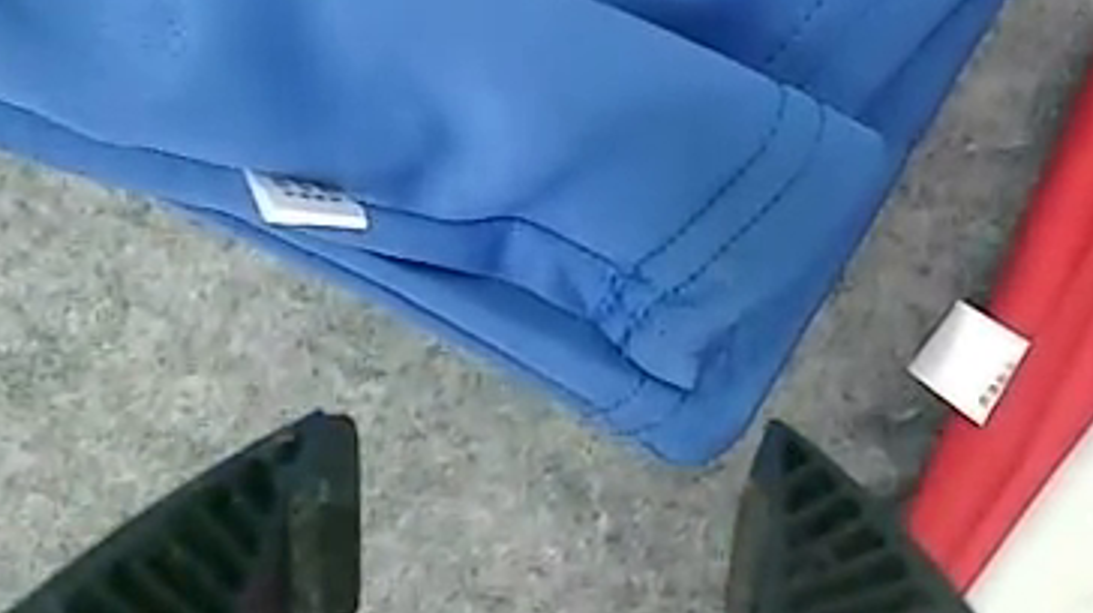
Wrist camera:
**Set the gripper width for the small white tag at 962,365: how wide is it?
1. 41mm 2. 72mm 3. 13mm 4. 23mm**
3

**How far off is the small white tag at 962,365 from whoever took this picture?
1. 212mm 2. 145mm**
1

